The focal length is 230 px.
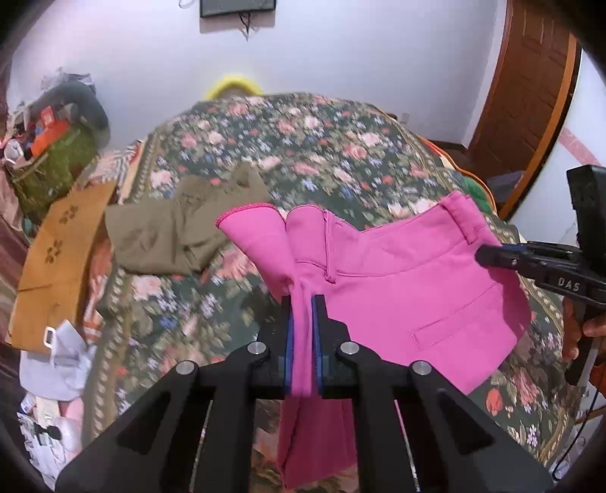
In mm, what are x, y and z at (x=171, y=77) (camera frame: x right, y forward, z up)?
(-763, 916, 959)

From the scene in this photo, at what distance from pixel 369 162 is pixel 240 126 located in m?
0.35

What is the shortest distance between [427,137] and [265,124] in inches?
72.45

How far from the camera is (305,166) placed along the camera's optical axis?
0.41 metres

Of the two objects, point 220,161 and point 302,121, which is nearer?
point 220,161

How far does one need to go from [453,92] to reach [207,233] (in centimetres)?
220.8

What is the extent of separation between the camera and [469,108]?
152.4cm

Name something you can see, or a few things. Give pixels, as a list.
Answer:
- pink pants [409,281]
- wooden door [530,76]
- floral bed cover [303,152]
- brown board [56,250]

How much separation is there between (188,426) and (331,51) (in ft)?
5.26

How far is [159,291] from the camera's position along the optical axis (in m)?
0.30

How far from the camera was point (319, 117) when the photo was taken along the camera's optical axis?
57.8cm

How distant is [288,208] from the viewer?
0.33 meters

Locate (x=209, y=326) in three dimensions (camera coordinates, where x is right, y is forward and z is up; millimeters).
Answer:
(-93, 207, -81)

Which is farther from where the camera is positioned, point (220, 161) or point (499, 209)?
point (499, 209)

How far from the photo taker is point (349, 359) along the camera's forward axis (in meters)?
0.07

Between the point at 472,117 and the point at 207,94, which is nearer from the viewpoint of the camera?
the point at 207,94

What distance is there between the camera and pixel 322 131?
0.56m

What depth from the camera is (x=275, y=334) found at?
0.09 meters
